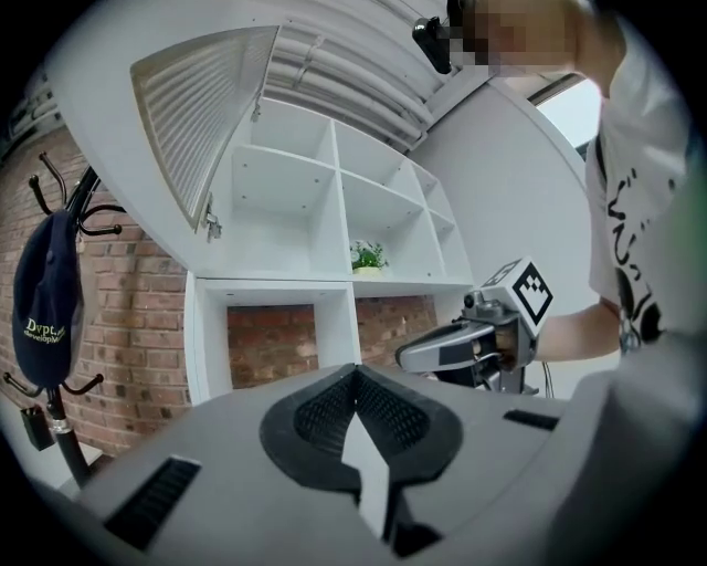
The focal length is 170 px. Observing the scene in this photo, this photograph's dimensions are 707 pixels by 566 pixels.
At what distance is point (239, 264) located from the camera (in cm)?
44.4

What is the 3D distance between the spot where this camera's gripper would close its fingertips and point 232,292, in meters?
0.27

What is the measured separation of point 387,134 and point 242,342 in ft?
5.40

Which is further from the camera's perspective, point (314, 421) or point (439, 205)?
point (439, 205)

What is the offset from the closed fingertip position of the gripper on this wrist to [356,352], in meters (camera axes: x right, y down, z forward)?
(0.001, 0.085, 0.206)

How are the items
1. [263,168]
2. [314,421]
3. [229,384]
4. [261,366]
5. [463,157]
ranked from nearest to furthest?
1. [314,421]
2. [229,384]
3. [263,168]
4. [261,366]
5. [463,157]

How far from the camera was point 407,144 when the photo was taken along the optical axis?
116.8 cm

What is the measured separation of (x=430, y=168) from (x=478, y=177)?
0.48 meters

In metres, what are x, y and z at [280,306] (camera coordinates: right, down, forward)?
(-0.246, 0.084, 0.541)

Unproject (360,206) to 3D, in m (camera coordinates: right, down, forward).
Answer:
(0.033, -0.285, 0.591)

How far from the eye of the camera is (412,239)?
685 mm

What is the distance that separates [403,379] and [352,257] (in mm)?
483

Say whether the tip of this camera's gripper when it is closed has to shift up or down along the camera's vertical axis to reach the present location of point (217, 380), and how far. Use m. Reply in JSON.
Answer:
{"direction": "down", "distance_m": 0.128}

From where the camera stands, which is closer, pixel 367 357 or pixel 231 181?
pixel 231 181

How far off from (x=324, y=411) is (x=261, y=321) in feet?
1.71

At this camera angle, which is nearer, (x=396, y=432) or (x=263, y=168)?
(x=396, y=432)

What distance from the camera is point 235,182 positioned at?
0.38 metres

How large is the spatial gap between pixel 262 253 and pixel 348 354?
39.9 centimetres

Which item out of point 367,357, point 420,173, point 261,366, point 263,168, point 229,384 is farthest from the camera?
point 420,173

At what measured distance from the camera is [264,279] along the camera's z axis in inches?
10.41

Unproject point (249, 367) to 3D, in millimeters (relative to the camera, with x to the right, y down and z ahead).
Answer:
(-324, 269, 444)

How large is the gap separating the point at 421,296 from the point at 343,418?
0.97 meters

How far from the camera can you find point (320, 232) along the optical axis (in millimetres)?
481

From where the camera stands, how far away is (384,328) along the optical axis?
2.486 ft

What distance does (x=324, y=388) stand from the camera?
0.07m

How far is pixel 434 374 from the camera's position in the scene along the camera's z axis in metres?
0.18

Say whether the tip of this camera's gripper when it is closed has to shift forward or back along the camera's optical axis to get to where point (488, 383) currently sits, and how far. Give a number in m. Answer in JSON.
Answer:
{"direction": "forward", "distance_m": 0.028}
